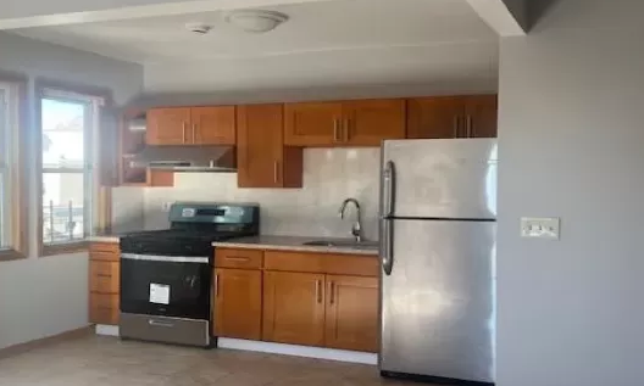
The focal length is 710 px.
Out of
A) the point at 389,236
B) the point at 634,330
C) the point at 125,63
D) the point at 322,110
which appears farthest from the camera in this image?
the point at 125,63

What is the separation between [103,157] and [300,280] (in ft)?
7.23

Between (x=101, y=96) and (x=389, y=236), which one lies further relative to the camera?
(x=101, y=96)

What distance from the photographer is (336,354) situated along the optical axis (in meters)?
5.17

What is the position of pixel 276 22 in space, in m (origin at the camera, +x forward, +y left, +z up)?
(4.53, 0.29, 1.08)

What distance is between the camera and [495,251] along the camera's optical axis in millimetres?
4050

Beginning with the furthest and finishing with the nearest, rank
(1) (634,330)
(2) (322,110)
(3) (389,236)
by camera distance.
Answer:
(2) (322,110)
(3) (389,236)
(1) (634,330)

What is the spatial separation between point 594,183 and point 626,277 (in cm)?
50

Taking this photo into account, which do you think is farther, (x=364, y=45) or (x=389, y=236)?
(x=364, y=45)

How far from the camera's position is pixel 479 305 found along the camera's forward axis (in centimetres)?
431

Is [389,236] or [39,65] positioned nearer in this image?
[389,236]

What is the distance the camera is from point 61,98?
5821mm

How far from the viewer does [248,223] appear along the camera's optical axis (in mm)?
5983

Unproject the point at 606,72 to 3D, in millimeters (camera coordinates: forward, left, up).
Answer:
(3483, -1427, 606)

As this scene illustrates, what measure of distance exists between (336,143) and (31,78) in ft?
7.53

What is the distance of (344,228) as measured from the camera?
567 cm

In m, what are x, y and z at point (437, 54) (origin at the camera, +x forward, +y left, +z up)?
(5.34, -0.87, 1.05)

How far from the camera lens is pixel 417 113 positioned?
5069 millimetres

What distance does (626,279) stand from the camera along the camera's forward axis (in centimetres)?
347

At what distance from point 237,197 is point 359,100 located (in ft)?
4.89

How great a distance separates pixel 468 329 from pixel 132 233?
121 inches

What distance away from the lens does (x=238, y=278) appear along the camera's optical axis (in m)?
5.43

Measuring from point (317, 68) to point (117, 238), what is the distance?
2112mm
